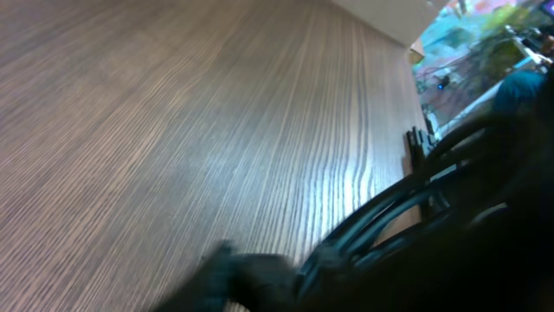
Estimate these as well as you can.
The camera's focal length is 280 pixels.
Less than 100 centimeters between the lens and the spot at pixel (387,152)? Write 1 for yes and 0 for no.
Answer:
1
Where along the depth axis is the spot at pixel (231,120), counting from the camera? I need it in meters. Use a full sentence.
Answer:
The spot at pixel (231,120) is at a depth of 0.338 meters.
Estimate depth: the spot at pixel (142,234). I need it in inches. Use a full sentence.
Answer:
The depth of the spot at pixel (142,234) is 8.9 inches.
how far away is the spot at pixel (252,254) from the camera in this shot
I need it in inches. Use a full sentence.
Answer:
The spot at pixel (252,254) has a depth from the camera of 10.1 inches.
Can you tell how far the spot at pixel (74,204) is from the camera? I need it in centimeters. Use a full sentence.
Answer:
The z-distance from the camera to the spot at pixel (74,204) is 21.9 centimeters.
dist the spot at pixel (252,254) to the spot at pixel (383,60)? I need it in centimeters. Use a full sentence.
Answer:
The distance of the spot at pixel (252,254) from the spot at pixel (383,60) is about 56.0 centimeters.
